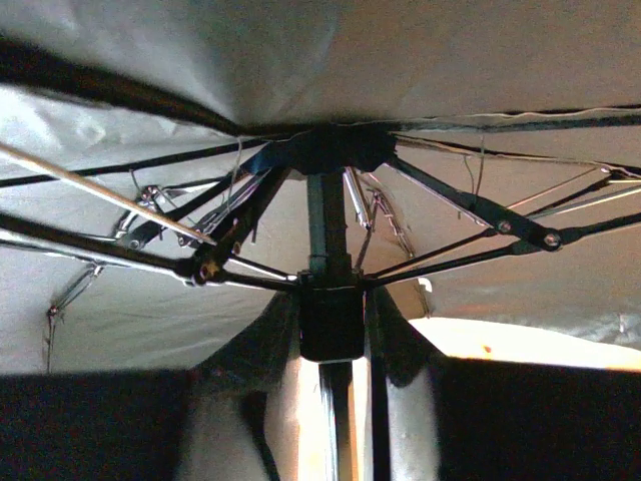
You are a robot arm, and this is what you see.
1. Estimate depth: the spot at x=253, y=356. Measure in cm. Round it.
8 cm.
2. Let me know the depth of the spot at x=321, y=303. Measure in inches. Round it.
5 in.
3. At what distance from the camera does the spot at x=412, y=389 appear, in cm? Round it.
3 cm.
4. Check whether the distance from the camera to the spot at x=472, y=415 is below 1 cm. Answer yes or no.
No.
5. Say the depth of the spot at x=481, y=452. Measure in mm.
30 mm.
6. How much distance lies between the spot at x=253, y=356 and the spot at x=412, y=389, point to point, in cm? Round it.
5 cm.
